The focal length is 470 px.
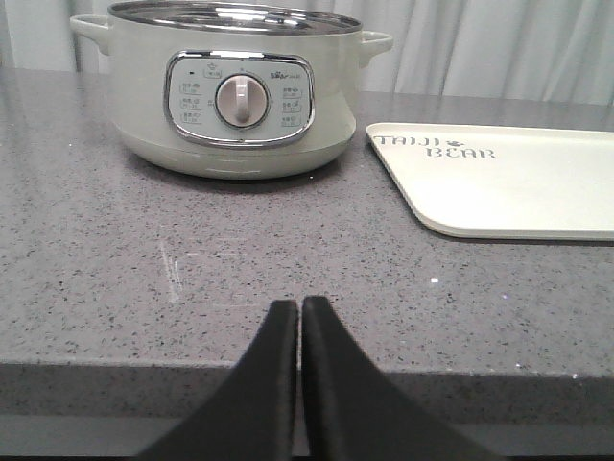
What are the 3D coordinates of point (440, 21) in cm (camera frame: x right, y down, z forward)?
(24.1, -31.3, 79.5)

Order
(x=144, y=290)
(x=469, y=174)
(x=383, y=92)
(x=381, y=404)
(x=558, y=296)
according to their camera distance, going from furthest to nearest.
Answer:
(x=383, y=92) → (x=469, y=174) → (x=558, y=296) → (x=144, y=290) → (x=381, y=404)

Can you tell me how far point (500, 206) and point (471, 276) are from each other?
0.11 meters

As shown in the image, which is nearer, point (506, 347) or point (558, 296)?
point (506, 347)

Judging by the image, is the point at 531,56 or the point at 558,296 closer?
the point at 558,296

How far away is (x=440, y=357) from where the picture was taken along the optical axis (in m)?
0.26

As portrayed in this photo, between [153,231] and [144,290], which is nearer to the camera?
[144,290]

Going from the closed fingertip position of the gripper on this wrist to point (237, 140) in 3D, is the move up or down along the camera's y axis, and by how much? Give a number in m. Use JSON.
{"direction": "up", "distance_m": 0.086}

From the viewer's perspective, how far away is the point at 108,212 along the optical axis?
372 mm

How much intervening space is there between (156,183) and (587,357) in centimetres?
34.5

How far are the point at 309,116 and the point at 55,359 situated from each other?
25.6 centimetres

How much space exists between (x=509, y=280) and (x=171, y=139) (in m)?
0.28

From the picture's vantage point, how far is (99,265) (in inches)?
12.21

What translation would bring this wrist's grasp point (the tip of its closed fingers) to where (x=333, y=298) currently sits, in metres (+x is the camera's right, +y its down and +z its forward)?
(0.023, 0.025, 0.175)

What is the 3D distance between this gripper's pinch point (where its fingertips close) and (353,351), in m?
0.03

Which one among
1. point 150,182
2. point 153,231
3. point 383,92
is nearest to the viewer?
point 153,231

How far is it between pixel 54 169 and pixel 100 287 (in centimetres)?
19.9

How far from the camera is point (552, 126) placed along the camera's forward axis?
69.0cm

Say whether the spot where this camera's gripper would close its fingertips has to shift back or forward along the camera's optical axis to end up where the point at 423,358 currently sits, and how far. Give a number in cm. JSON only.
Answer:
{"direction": "forward", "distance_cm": 13.5}

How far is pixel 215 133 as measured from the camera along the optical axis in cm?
38.1

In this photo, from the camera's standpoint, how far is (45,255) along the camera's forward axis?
0.32 m

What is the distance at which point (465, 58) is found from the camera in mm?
809

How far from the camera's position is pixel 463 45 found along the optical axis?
802 mm

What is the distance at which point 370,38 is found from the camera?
500 mm

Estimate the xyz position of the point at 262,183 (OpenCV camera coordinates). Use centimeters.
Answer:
(-3.1, -2.4, 44.3)

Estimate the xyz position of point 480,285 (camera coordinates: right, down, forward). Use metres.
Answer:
(0.123, 0.050, 0.318)

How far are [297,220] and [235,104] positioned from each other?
10.3cm
